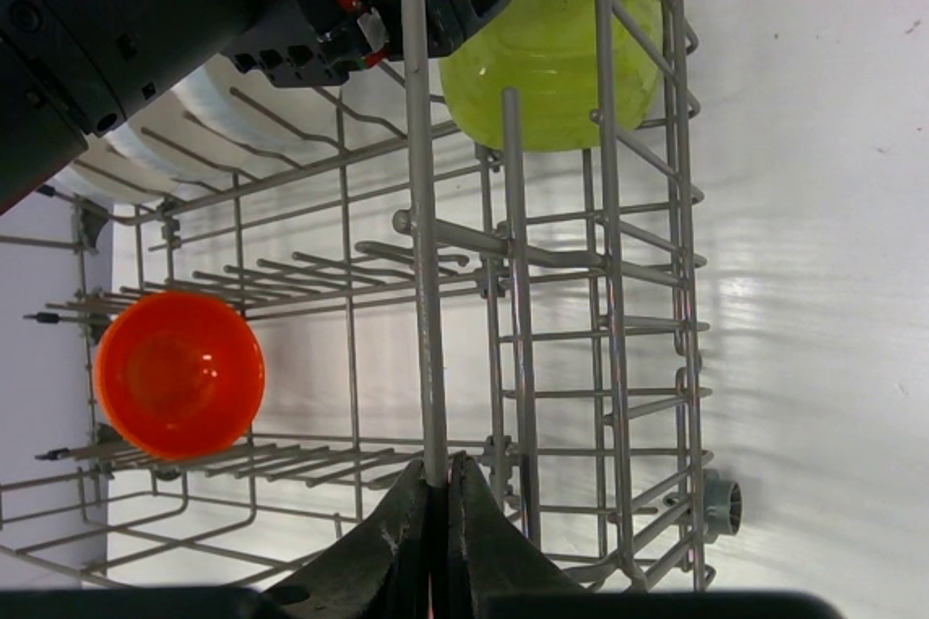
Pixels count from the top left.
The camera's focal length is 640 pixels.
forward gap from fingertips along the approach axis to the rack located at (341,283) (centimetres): 24.7
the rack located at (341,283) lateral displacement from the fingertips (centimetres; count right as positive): -7.9
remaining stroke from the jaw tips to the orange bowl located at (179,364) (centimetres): 21.3
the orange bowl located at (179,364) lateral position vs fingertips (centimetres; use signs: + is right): -19.3
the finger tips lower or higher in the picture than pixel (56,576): higher
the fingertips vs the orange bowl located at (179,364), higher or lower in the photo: lower
